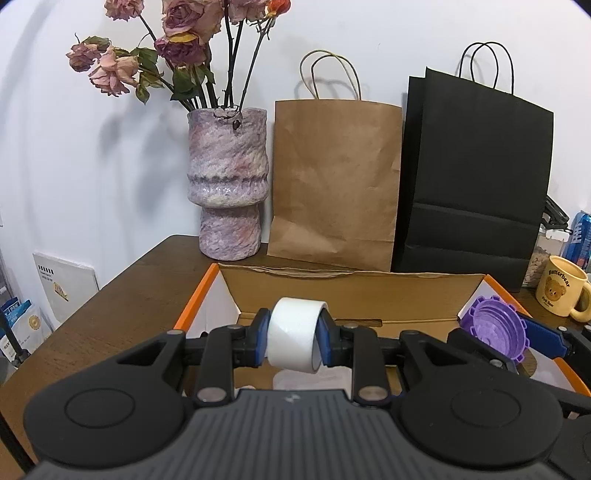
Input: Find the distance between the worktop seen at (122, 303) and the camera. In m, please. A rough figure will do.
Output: 0.32
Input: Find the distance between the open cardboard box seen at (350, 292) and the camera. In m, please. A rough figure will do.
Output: 0.30
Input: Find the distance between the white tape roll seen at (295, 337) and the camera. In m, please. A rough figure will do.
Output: 0.12
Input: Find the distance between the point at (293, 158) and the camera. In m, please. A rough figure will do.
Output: 0.43
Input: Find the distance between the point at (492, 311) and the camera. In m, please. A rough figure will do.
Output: 0.15
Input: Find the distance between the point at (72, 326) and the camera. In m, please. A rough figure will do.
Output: 0.25
